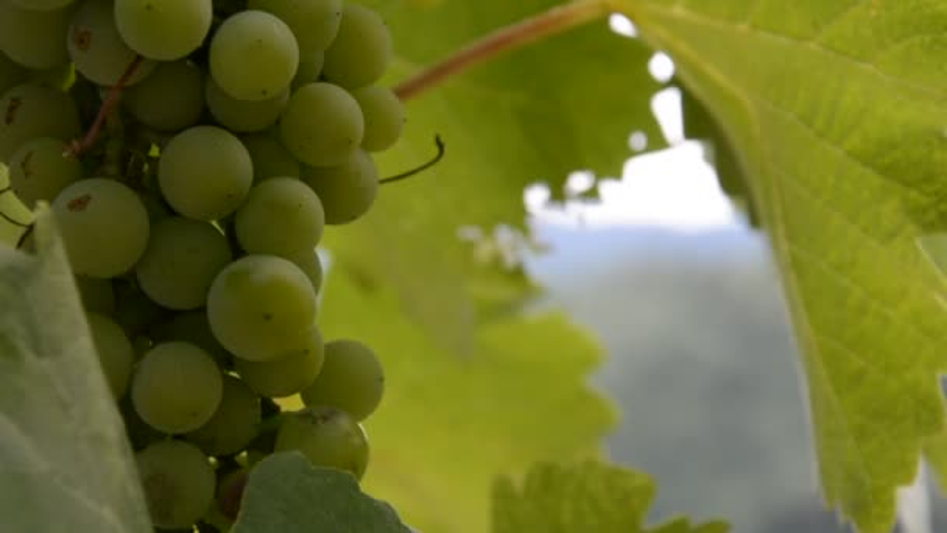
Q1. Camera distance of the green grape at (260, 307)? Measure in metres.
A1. Around 0.277 m

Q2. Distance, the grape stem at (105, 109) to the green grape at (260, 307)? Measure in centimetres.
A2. Around 3.7 cm

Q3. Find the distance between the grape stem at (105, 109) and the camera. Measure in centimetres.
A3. Around 29.1 cm

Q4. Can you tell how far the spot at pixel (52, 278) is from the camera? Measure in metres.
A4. Around 0.262 m

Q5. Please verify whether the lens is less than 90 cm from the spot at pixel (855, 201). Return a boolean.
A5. True

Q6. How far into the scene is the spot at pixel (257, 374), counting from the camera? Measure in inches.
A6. Around 11.4 in

